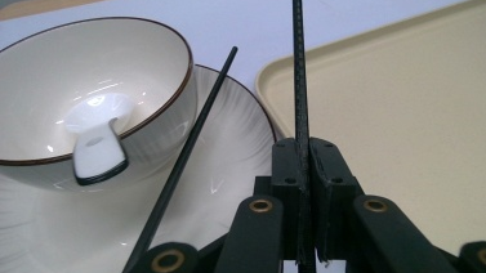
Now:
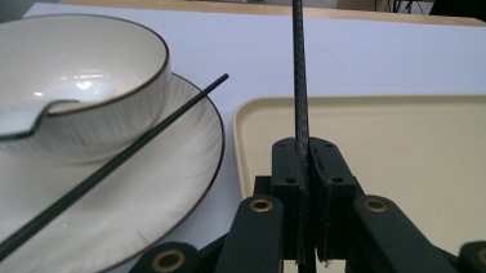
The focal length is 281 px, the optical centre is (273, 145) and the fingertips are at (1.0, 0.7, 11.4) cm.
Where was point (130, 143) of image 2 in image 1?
[183, 144]
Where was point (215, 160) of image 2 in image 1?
[266, 134]
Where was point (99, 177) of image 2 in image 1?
[171, 187]
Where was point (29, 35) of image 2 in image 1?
[33, 56]
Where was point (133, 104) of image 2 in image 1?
[181, 104]
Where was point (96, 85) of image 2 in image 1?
[110, 98]
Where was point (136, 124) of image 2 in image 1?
[185, 122]
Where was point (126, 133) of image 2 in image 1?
[180, 134]
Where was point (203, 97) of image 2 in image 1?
[224, 78]
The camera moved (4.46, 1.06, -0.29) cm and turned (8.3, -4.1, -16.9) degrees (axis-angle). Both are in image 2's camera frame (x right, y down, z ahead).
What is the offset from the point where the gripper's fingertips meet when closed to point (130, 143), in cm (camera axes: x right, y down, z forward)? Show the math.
In image 1: (183, 144)
Lens distortion: small
Without the rotation = (183, 144) rotated by (-8.3, 4.1, 16.9) degrees = (202, 161)
Parallax in x = 202 - 130 = 72 px
Pixels from centre = 202 - 273 = -71 px
Depth = (focal length * move right - pixels from centre * move ahead) / parallax = (281 * 4.46 - (-71) * (-0.29)) / 72 = (1253.26 - 20.59) / 72 = 1232.67 / 72 = 17.1 cm
Right of the camera = (x - centre x) * depth / focal length = (130 - 273) * 17.1 / 281 = -8.7 cm
Down from the camera = (y - centre y) * depth / focal length = (143 - 145) * 17.1 / 281 = -0.1 cm
From the fingertips = (right, down, depth) - fingertips = (-8.7, -0.1, 17.1) - (1.0, 0.7, 11.4) = (-9.7, -0.8, 5.7) cm
Would closing now pinch that exact spot? no
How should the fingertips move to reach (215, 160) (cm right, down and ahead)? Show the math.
In image 1: (266, 134)
Lens distortion: small
Without the rotation = (266, 134) rotated by (-8.3, 4.1, 16.9) degrees = (283, 176)
Parallax in x = 283 - 215 = 68 px
Pixels from centre = 283 - 273 = 10 px
Depth = (focal length * move right - pixels from centre * move ahead) / parallax = (281 * 4.46 - 10 * (-0.29)) / 68 = (1253.26 - (-2.9)) / 68 = 1256.16 / 68 = 18.5 cm
Right of the camera = (x - centre x) * depth / focal length = (215 - 273) * 18.5 / 281 = -3.8 cm
Down from the camera = (y - centre y) * depth / focal length = (160 - 145) * 18.5 / 281 = 1.0 cm
From the fingertips = (right, down, depth) - fingertips = (-3.8, 1.0, 18.5) - (1.0, 0.7, 11.4) = (-4.8, 0.3, 7.1) cm
Would closing now pinch that exact spot? no
